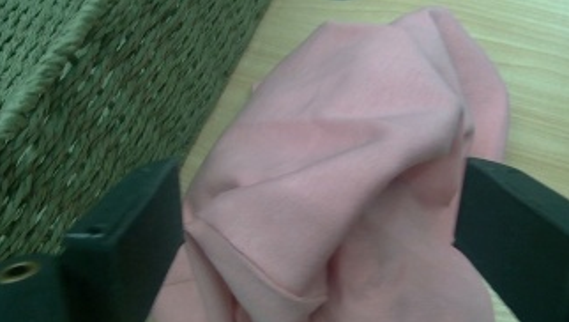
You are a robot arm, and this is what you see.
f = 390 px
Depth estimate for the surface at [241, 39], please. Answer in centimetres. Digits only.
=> 24.8
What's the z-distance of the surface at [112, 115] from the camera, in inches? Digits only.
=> 6.0
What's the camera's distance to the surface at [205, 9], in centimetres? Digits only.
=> 19.3
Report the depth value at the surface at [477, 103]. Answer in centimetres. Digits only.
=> 19.2
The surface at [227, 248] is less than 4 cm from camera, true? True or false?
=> false
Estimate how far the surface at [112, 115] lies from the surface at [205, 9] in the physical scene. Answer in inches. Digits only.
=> 3.0
